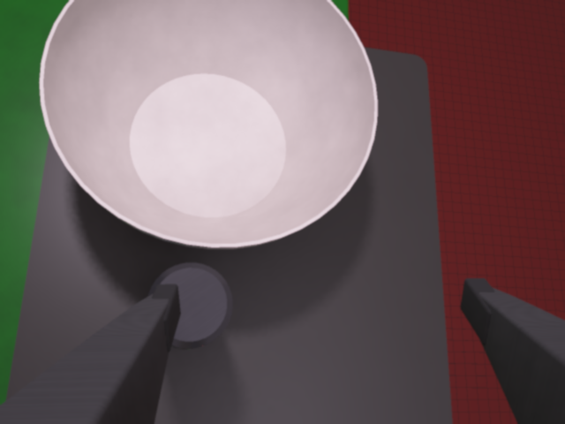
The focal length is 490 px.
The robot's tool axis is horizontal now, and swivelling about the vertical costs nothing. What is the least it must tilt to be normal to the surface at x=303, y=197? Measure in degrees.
27°

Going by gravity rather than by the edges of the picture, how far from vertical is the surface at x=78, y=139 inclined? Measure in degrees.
22°

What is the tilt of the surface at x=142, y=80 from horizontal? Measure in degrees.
55°

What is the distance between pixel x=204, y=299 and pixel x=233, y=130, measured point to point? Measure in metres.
0.224m

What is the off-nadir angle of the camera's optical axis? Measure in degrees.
20°

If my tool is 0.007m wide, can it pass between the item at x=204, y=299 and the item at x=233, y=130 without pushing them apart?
yes

